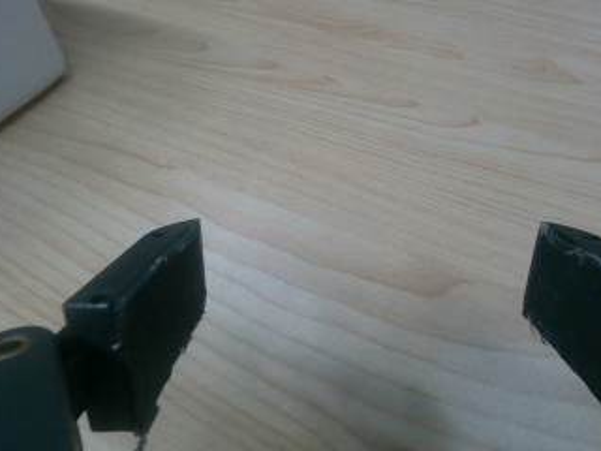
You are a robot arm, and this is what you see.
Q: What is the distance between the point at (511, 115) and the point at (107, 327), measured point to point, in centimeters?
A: 21.3 cm
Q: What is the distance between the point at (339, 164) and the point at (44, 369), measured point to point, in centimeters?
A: 15.0 cm
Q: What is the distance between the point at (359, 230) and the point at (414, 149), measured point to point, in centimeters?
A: 5.7 cm
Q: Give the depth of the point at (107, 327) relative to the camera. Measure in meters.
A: 0.065 m
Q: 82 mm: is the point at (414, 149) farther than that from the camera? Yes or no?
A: yes
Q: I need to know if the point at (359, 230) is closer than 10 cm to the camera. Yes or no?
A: no
